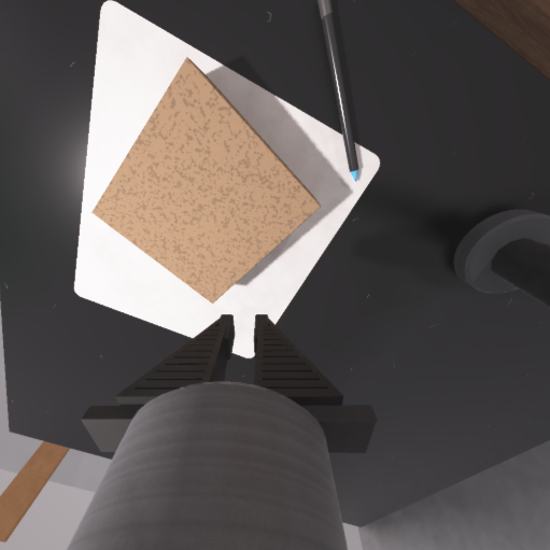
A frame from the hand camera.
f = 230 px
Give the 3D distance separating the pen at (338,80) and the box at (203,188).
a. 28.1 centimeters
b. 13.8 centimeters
b.
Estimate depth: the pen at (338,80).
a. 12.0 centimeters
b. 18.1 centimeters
b.
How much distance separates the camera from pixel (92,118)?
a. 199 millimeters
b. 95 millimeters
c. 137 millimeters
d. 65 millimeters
a.
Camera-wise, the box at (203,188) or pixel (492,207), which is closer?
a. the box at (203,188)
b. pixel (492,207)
a.
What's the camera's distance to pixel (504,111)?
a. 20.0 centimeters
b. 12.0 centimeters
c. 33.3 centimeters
a.
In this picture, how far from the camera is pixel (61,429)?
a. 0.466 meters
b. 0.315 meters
a.
